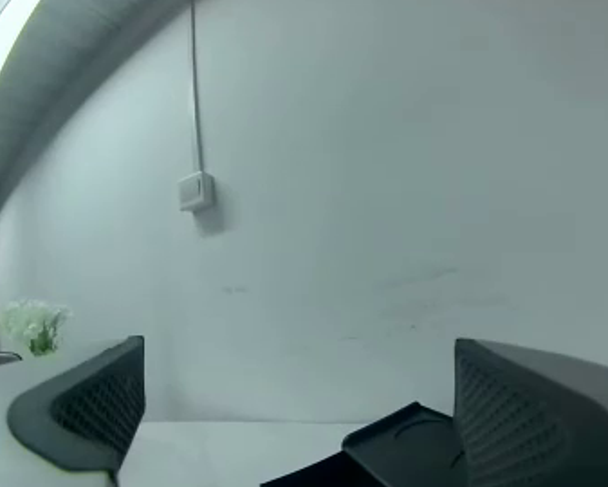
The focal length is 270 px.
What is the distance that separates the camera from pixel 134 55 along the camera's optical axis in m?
0.996

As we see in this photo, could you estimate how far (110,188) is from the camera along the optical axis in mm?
934

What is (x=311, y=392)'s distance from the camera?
55.3cm

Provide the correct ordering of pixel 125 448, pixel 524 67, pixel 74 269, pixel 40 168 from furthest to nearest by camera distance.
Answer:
pixel 40 168 > pixel 74 269 > pixel 524 67 > pixel 125 448

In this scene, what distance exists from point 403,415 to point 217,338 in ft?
1.539

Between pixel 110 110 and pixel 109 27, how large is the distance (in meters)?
0.776

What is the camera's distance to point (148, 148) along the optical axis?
2.774ft

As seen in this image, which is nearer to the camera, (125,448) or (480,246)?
(125,448)

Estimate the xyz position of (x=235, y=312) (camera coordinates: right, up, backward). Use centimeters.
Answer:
(-16.5, -17.0, -64.4)

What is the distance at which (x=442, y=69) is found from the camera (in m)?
0.480

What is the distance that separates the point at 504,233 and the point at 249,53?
801 mm

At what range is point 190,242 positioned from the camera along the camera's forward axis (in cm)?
72.0

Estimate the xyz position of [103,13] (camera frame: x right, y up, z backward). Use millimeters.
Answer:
(-1177, 1336, -1037)

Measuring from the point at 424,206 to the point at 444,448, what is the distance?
0.389 meters

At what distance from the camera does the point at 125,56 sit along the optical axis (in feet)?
3.406

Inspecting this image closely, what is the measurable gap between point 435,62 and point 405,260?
0.432 meters

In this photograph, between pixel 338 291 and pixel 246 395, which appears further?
pixel 246 395

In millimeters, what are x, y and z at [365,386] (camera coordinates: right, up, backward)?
(122, -285, -511)

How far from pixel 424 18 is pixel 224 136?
0.598 metres

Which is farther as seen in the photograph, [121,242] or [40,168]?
[40,168]

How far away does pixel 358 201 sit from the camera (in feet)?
1.781

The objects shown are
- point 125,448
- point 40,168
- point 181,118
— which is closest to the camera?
point 125,448

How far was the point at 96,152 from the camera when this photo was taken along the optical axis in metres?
1.029
